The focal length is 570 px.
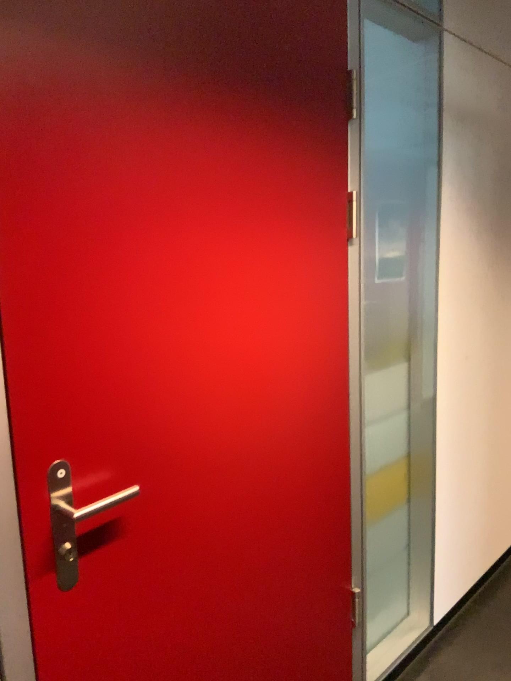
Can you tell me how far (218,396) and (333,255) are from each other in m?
0.51

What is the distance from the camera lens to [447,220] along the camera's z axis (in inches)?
82.2

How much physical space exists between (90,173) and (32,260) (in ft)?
0.61

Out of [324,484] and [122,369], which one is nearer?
[122,369]

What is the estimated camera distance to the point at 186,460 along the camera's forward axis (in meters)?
1.19

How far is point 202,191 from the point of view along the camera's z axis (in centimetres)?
116

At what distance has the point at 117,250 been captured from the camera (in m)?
1.02

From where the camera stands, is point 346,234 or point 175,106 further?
point 346,234

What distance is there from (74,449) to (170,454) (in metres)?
0.22

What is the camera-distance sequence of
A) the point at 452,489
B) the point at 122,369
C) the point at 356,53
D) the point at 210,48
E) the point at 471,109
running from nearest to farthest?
the point at 122,369 < the point at 210,48 < the point at 356,53 < the point at 471,109 < the point at 452,489

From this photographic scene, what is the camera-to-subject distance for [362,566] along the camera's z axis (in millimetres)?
1809

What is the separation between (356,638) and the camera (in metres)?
1.74

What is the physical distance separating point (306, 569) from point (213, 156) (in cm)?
107

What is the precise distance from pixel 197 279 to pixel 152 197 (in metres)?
0.19

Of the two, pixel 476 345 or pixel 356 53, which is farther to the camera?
pixel 476 345

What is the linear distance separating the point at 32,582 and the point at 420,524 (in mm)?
1493

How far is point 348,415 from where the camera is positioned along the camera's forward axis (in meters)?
1.62

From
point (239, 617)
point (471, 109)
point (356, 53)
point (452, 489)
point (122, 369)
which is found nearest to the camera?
point (122, 369)

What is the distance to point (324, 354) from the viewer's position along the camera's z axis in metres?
1.50

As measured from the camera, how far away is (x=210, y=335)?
1.21 meters

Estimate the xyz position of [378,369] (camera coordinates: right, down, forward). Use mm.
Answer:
(415, 123, 1920)

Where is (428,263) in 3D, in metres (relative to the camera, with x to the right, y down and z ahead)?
(0.59, -0.24, 1.95)

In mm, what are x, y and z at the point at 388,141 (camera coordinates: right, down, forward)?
(450, -644, 1916)
